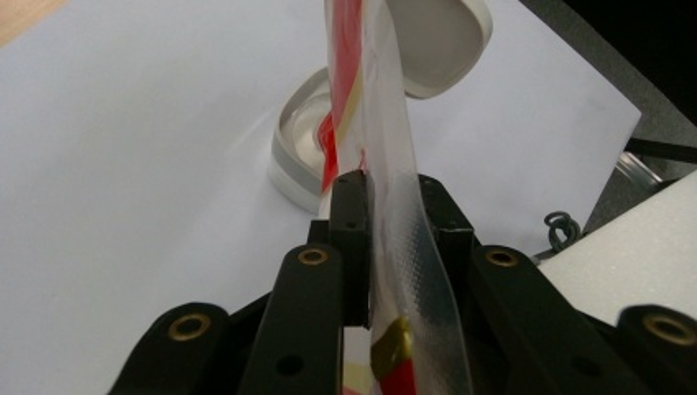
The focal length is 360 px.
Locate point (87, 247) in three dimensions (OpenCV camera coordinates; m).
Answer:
(-0.194, 0.037, 0.264)

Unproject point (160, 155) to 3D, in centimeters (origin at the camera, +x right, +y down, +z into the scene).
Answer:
(-15.3, -3.4, 28.8)

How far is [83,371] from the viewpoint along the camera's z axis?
0.248 meters

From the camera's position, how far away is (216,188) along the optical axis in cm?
29.4

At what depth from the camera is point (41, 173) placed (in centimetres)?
26.6

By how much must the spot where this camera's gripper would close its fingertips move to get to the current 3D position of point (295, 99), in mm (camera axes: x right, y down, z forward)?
(-43, -64, 113)

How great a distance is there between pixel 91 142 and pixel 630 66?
1.491 meters

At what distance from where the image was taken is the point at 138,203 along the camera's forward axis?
27.8 cm

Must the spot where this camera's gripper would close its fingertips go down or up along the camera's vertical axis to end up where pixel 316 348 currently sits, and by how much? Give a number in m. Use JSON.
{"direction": "down", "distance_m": 0.021}

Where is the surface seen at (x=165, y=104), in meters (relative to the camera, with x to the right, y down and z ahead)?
(-0.153, -0.078, 0.297)

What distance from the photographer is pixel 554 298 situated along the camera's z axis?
0.206ft

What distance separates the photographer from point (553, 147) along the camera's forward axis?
1.258 feet

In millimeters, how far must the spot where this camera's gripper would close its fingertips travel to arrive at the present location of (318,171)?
105

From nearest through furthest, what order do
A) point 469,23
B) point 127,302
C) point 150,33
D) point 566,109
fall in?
point 469,23, point 127,302, point 150,33, point 566,109

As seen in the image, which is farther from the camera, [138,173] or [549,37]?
[549,37]

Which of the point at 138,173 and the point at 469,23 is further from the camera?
the point at 138,173

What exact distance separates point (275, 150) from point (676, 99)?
4.614 feet

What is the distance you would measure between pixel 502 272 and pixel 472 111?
33.0 centimetres

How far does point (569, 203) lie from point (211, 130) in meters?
0.363

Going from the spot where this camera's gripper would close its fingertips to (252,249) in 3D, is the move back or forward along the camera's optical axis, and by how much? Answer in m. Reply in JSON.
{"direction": "forward", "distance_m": 0.180}

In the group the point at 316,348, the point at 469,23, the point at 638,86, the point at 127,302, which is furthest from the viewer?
the point at 638,86

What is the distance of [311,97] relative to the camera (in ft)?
0.786

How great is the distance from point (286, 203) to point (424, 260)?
24.1cm

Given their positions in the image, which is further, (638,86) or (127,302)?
(638,86)

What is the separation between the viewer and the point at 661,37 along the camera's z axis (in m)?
0.985

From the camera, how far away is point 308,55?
336 mm

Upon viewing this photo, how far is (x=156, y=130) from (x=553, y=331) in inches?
12.28
